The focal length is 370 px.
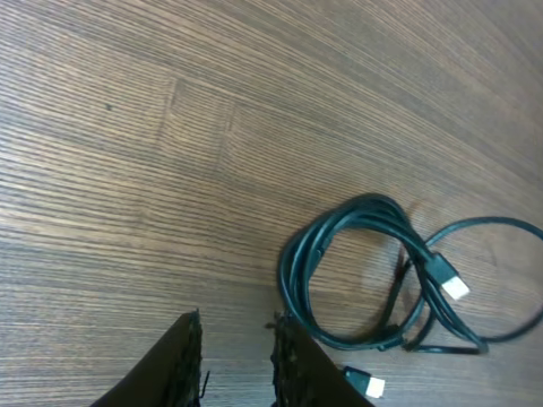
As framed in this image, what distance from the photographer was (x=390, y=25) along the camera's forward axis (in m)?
0.292

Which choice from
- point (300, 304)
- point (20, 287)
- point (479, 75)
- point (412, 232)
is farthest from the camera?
point (479, 75)

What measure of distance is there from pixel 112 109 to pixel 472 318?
0.351 metres

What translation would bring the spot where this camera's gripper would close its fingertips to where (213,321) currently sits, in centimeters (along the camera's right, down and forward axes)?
(-2.5, 3.3, 11.0)

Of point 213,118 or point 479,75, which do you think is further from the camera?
point 479,75

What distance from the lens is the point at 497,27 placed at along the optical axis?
15.00 inches

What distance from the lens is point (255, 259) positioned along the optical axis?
0.221 meters

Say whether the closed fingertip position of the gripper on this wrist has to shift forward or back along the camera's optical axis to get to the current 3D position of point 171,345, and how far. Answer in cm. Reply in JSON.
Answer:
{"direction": "back", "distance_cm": 2.2}

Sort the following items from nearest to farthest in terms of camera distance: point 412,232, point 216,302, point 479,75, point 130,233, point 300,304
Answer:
point 130,233, point 216,302, point 300,304, point 412,232, point 479,75

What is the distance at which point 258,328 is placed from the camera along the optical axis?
221 mm

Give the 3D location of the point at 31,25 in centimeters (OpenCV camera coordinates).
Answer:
(-10.8, -8.0, 15.6)

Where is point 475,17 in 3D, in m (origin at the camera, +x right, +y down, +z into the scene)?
(0.192, -0.176, 0.359)

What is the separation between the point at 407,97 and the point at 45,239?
0.275m

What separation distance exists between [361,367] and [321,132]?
0.562ft

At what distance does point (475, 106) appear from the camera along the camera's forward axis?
35.8 centimetres

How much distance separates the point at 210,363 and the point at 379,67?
0.239 metres

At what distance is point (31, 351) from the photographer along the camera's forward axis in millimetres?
155

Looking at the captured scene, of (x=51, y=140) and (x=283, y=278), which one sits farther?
(x=283, y=278)

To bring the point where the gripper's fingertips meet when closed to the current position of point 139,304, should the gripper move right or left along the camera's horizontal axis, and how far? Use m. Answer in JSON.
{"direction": "left", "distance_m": 0.059}

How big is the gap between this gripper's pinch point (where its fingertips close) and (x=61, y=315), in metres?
0.113

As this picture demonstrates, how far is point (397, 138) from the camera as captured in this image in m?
0.295

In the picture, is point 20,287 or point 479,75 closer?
point 20,287

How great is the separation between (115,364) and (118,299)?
0.106 feet

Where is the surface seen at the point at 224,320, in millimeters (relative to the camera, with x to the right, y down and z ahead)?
(-27, 67, 209)

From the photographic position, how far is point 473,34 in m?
0.358

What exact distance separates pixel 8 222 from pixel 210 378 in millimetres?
132

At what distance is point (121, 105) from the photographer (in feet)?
0.586
